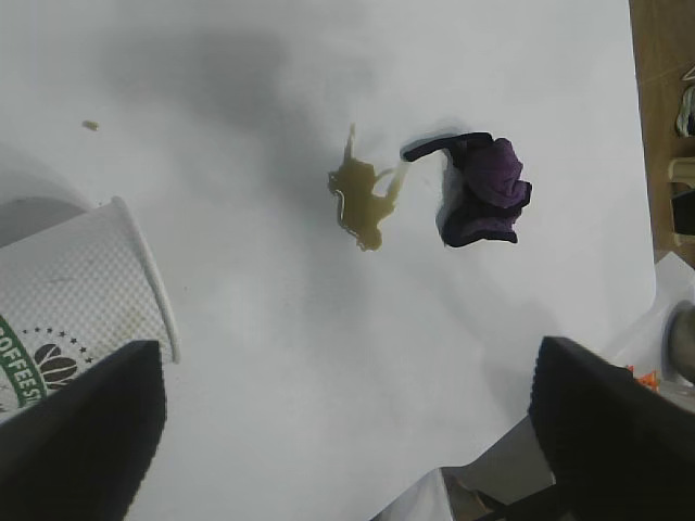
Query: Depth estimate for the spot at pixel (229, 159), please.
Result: 328 mm
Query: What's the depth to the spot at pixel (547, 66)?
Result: 467 mm
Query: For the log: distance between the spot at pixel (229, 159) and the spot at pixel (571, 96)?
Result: 321 mm
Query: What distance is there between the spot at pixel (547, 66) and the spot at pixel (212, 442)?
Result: 385 mm
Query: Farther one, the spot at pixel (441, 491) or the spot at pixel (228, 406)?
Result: the spot at pixel (441, 491)
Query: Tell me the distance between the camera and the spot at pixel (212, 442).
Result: 343 mm
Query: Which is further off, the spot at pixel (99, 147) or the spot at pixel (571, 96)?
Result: the spot at pixel (571, 96)
